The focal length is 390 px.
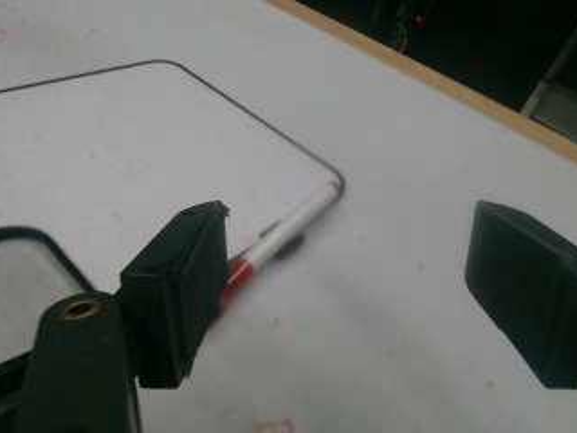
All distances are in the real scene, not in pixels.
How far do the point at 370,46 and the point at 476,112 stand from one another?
19.8 centimetres

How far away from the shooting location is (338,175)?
0.261m

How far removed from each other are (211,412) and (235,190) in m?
0.123

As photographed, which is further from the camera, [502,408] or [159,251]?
[502,408]

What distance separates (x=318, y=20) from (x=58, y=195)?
17.63 inches

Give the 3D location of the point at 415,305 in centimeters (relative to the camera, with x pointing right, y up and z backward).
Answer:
(6.6, -4.6, -19.8)

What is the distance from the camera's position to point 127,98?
287 millimetres

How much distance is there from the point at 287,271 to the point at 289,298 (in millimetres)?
16

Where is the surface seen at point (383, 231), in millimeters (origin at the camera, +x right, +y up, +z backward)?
(57, -9, -234)

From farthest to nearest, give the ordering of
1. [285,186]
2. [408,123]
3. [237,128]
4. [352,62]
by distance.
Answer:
[352,62]
[408,123]
[237,128]
[285,186]

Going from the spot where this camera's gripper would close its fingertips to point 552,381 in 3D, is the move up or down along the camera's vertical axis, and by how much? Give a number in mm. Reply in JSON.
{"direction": "down", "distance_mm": 25}

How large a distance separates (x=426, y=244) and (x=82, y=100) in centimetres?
24.8

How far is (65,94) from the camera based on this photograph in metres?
0.279

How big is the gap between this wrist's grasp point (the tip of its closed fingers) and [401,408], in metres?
0.093

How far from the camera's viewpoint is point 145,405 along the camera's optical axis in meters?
0.148

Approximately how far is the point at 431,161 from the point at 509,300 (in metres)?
0.234

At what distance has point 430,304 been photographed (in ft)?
0.656

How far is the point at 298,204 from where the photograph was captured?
235mm

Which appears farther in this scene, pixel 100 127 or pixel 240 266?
pixel 100 127

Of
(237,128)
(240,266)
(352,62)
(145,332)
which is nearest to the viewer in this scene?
(145,332)

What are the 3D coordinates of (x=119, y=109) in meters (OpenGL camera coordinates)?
(-0.114, 0.073, -0.275)

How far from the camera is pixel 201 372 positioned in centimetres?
15.9

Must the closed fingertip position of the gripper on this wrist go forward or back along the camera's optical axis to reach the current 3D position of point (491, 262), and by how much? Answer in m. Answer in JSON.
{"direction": "back", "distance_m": 0.024}

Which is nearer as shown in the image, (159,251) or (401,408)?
(159,251)

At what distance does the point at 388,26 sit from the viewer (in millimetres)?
1738

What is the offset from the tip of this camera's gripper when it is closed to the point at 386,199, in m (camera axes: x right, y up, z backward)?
(0.048, 0.018, -0.145)

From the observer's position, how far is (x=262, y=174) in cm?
24.9
